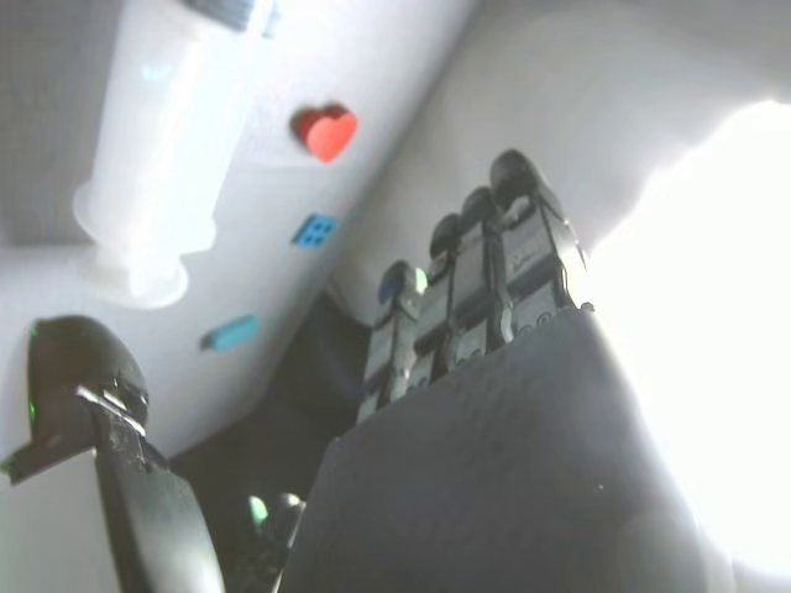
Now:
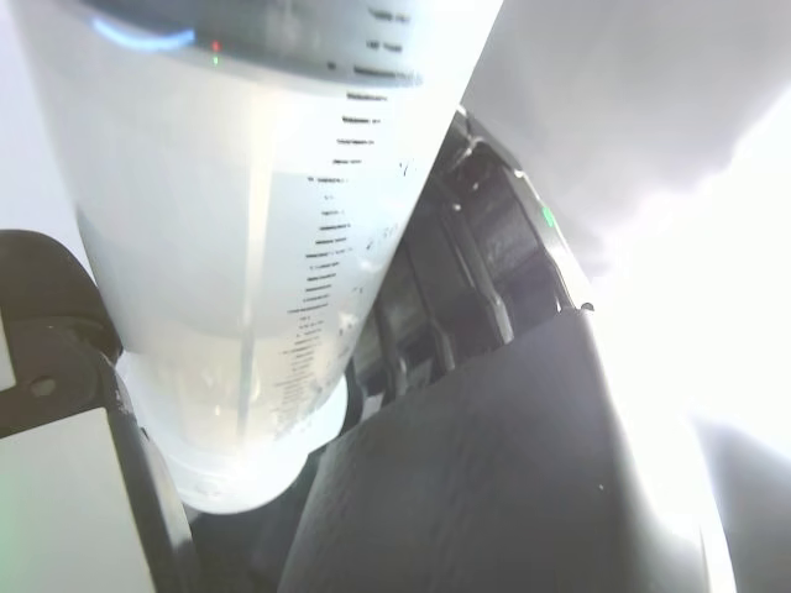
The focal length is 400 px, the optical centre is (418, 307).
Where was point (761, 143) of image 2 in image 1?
[611, 248]
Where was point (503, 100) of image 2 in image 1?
[453, 187]
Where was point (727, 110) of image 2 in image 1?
[591, 223]
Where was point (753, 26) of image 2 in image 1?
[606, 175]
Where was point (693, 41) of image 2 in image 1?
[572, 177]
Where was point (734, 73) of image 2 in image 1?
[595, 201]
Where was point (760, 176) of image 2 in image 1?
[611, 269]
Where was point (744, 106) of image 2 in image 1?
[601, 222]
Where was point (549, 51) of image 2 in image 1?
[486, 163]
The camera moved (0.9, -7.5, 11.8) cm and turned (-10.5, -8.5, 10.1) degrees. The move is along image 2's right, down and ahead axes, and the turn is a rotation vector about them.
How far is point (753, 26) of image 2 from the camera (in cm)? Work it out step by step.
Same point in image 1: (606, 175)
Lens distortion: too large to triangulate
Estimated depth ≈ 27.3 cm
